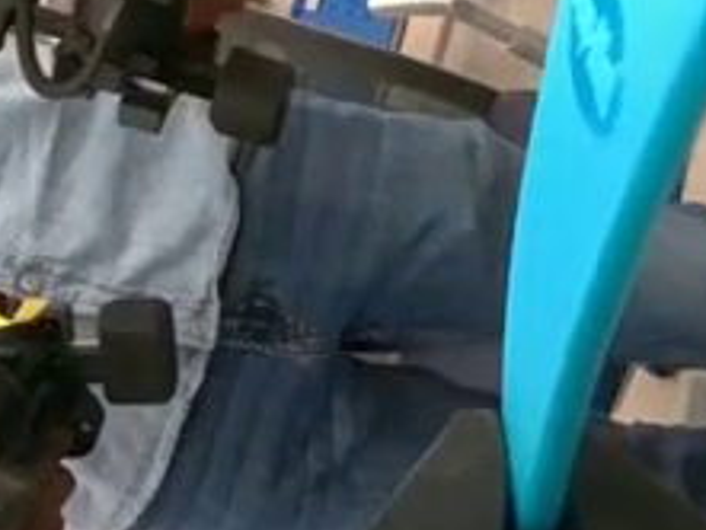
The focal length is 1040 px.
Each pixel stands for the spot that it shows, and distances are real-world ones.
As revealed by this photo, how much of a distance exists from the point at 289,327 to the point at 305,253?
52mm

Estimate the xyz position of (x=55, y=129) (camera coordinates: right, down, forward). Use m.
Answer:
(-0.174, -0.080, 0.617)

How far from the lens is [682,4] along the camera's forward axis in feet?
0.20

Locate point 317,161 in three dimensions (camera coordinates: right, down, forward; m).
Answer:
(-0.023, -0.070, 0.700)

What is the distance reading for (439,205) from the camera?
2.335 feet

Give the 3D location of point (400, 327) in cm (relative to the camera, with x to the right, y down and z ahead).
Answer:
(3.5, 4.5, 74.3)

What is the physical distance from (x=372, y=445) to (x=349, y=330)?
8.2 cm

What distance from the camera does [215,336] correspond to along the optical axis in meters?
0.68

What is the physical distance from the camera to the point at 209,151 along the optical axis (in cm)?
66.0

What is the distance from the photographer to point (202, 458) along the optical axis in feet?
2.25

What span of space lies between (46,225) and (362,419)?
0.25 metres

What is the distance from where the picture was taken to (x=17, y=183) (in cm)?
61.3

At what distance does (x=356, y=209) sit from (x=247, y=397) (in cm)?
14.5

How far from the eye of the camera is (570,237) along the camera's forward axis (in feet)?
0.25

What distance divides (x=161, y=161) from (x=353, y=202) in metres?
0.13

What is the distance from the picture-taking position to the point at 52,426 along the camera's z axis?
0.49 m

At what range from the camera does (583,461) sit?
8.9 cm

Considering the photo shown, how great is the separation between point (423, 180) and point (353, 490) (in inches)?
8.62
